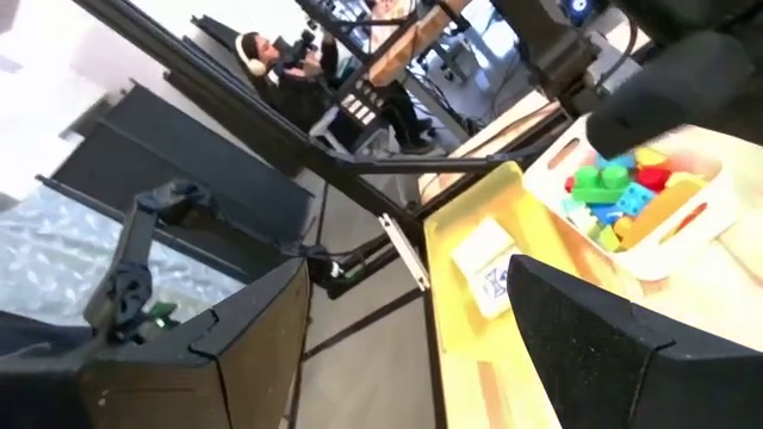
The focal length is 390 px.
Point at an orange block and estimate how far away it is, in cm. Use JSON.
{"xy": [671, 198], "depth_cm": 37.8}
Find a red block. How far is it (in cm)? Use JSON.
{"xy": [652, 176], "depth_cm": 44.1}
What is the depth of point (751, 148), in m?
0.417
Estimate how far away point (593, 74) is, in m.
0.586
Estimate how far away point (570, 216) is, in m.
0.502
